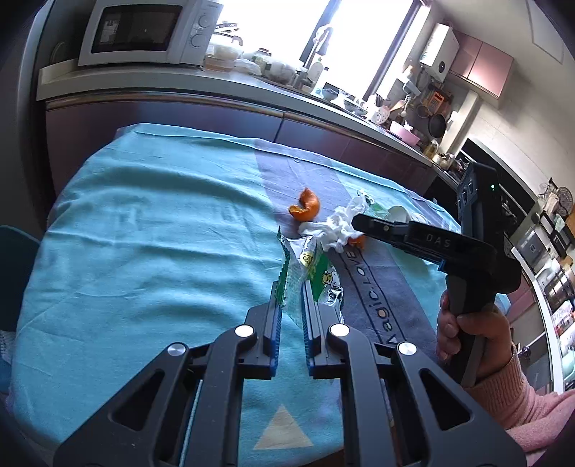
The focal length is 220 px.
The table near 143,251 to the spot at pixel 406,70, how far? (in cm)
203.2 centimeters.
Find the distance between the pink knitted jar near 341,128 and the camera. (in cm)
No pink knitted jar visible.
